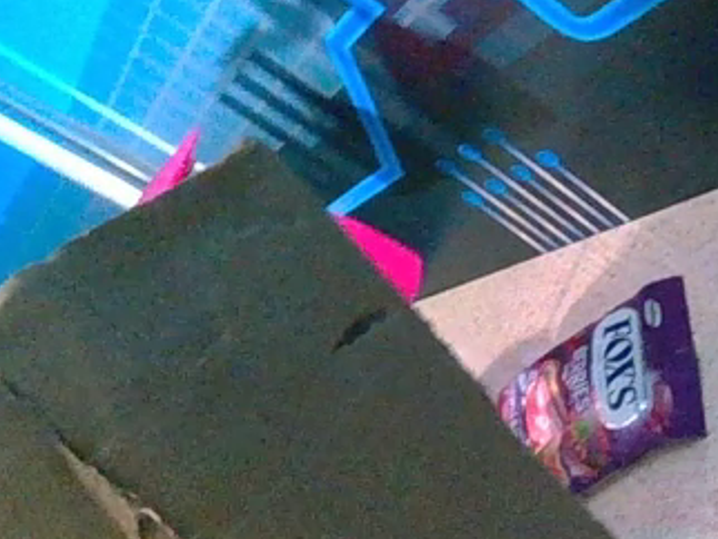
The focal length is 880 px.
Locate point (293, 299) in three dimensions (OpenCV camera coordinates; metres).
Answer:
(-0.009, 0.004, 0.127)

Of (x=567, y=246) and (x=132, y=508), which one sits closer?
(x=132, y=508)

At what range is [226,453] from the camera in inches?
4.78

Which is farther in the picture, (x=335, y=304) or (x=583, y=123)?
(x=583, y=123)

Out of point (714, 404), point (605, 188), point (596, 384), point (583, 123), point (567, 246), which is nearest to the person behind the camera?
point (714, 404)

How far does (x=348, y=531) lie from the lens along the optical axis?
0.390ft

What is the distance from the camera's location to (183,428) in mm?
122

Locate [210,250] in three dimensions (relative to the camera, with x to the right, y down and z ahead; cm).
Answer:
(-2.1, -0.2, 12.9)

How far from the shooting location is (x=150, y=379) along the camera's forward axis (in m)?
0.12

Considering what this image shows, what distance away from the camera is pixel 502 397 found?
0.64 meters

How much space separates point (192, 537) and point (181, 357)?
0.081ft

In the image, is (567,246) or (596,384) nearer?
(596,384)

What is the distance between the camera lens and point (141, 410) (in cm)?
12.3

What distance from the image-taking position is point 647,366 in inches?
20.10

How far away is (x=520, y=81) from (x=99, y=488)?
506 mm

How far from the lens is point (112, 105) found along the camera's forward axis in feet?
2.87

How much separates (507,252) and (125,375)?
69.4 cm

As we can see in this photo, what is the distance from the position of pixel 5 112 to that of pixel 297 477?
0.88 m

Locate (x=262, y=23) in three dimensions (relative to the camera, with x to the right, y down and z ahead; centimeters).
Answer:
(-6.7, -17.5, 65.8)

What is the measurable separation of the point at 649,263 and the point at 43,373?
544mm

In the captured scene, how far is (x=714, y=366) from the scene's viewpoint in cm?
49.0

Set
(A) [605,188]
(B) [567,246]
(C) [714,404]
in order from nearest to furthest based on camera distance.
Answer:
(C) [714,404]
(A) [605,188]
(B) [567,246]

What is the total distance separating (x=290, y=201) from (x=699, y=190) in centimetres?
52.4
